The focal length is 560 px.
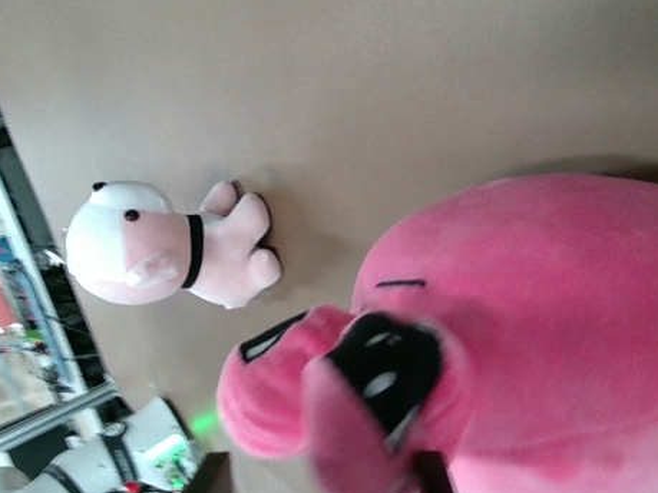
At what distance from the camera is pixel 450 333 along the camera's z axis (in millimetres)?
163

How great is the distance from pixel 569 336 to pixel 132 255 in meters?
0.39

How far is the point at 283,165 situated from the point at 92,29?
0.44 metres

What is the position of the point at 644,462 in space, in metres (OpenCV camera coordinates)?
(0.094, 0.064, 0.156)

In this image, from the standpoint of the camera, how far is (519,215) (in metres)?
0.20

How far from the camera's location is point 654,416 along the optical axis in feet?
0.51

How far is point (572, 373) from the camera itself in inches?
6.34

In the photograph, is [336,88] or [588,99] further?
[336,88]

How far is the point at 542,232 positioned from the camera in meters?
0.19

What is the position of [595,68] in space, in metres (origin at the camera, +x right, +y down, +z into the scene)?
(0.122, -0.082, 0.250)

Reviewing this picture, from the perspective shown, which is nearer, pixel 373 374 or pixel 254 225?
pixel 373 374

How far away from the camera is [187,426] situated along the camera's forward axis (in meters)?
1.17

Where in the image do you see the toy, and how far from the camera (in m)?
[584,346], 0.164 m

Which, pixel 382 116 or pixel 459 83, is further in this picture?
pixel 382 116

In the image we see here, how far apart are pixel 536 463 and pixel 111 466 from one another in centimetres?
115.1

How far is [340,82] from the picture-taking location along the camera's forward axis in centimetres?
39.7

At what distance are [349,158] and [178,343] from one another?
2.208ft

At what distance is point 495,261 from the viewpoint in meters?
0.18
